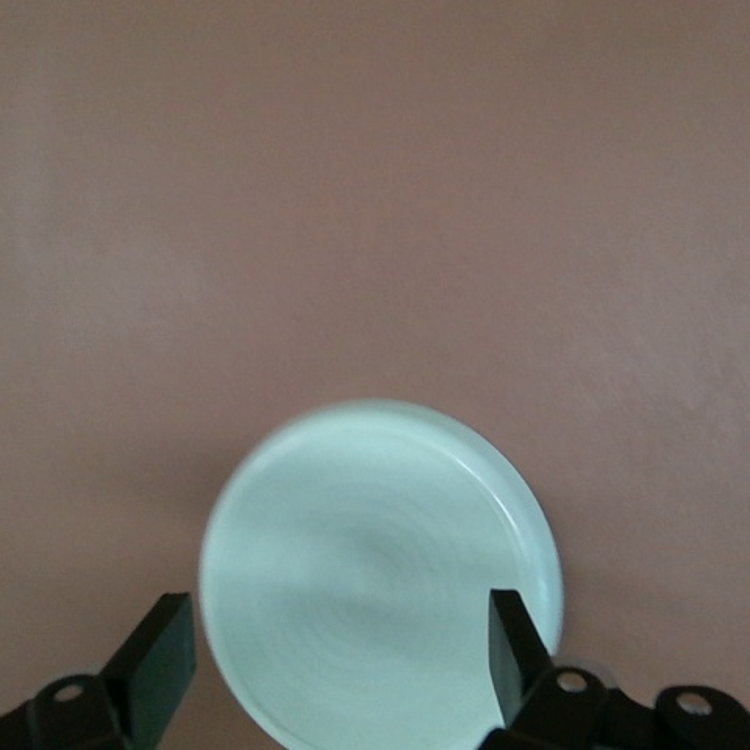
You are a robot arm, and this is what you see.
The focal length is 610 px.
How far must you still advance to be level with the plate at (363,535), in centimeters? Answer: 11.6 centimeters
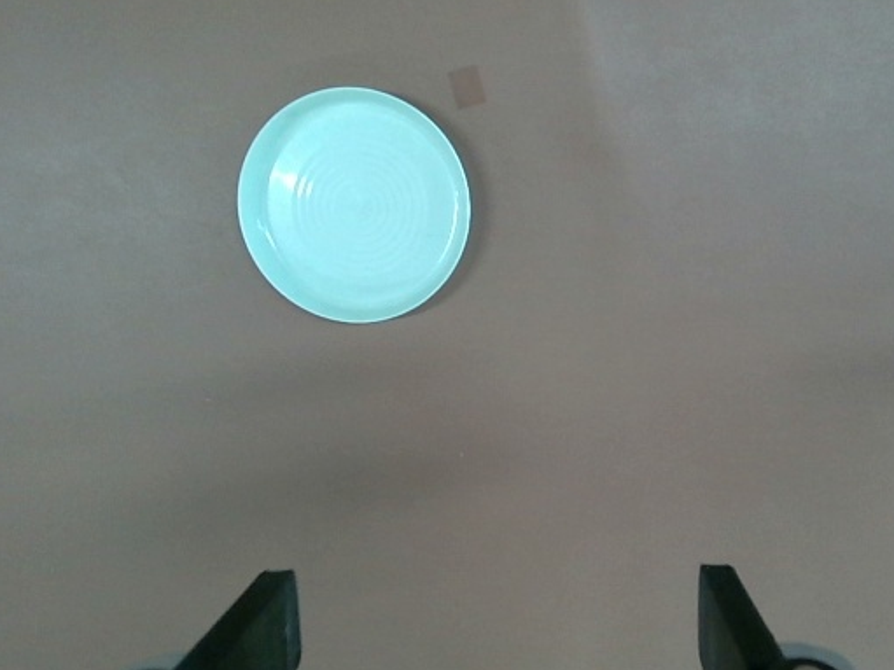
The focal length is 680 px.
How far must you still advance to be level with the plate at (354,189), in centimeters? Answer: 39.8 centimeters
